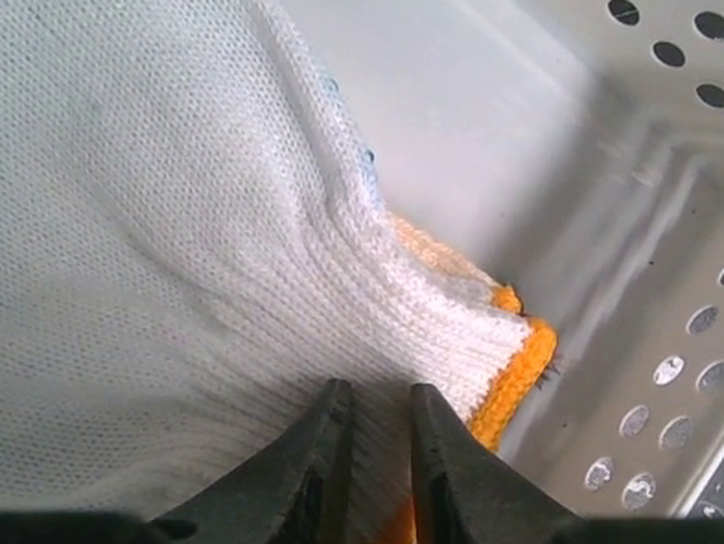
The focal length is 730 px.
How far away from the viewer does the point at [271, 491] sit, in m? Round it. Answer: 0.09
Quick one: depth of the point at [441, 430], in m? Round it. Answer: 0.11
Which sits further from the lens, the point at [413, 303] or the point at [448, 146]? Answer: point at [448, 146]
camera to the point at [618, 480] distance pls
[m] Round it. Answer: 0.16
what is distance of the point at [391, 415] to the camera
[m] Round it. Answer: 0.14
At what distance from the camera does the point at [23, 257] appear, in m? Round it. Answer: 0.14
